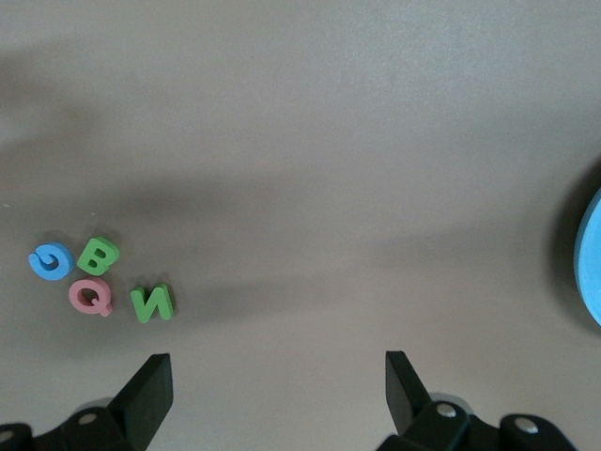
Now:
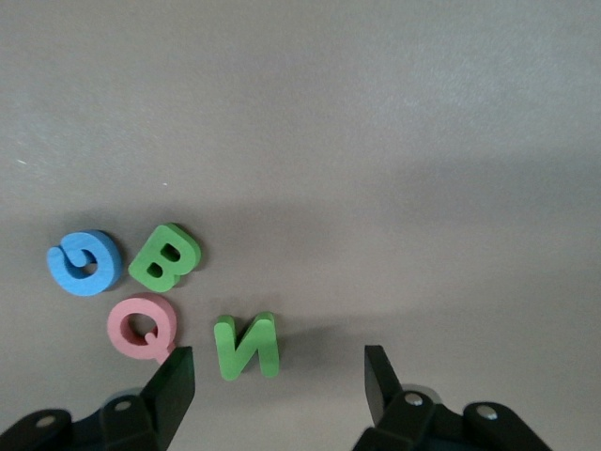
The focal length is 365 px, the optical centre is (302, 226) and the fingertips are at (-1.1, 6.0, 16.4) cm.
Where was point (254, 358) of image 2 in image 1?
[156, 309]
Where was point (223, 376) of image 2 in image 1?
[140, 320]
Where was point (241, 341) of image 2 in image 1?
[147, 300]
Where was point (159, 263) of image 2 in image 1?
[94, 259]
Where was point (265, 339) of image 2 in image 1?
[160, 298]
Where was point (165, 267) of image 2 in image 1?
[98, 261]
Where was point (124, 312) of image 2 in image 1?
[78, 288]
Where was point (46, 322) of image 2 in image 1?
[33, 296]
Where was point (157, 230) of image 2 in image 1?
[90, 241]
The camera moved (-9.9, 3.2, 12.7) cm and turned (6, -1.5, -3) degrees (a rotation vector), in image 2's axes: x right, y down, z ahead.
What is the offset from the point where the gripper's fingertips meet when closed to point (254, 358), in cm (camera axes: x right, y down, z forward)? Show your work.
Same point in image 1: (156, 309)
Lens distortion: small
Corrected for the turn = (156, 309) rotated by (-6, 1.5, 3) degrees = (158, 341)
Disparity in x = 158 - 254 = -96 px
Pixels from centre = 158 - 302 = -144 px
Depth = (focal length * move right - pixels from centre * move ahead) / disparity = (365 * (-9.9) - (-144) * 12.7) / (-96) = (-3613.5 - (-1828.8)) / (-96) = -1784.7 / (-96) = 18.6 cm
Right of the camera = (x - centre x) * depth / focal length = (254 - 302) * 18.6 / 365 = -2.4 cm
Down from the camera = (y - centre y) * depth / focal length = (358 - 226) * 18.6 / 365 = 6.7 cm
Offset = (right, down, depth) - fingertips = (-2.4, 6.7, 18.6) - (-1.1, 6.0, 16.4) = (-1.3, 0.7, 2.2) cm
Between the fingers? no
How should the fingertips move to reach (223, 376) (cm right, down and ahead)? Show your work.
Same point in image 1: (140, 320)
Lens distortion: small
Corrected for the turn = (140, 320) rotated by (-6, 1.5, 3) degrees = (141, 352)
Disparity in x = 141 - 223 = -82 px
Pixels from centre = 141 - 302 = -161 px
Depth = (focal length * move right - pixels from centre * move ahead) / disparity = (365 * (-9.9) - (-161) * 12.7) / (-82) = (-3613.5 - (-2044.7)) / (-82) = -1568.8 / (-82) = 19.1 cm
Right of the camera = (x - centre x) * depth / focal length = (223 - 302) * 19.1 / 365 = -4.1 cm
Down from the camera = (y - centre y) * depth / focal length = (376 - 226) * 19.1 / 365 = 7.8 cm
Offset = (right, down, depth) - fingertips = (-4.1, 7.8, 19.1) - (-1.1, 6.0, 16.4) = (-3.0, 1.8, 2.7) cm
Between the fingers? no
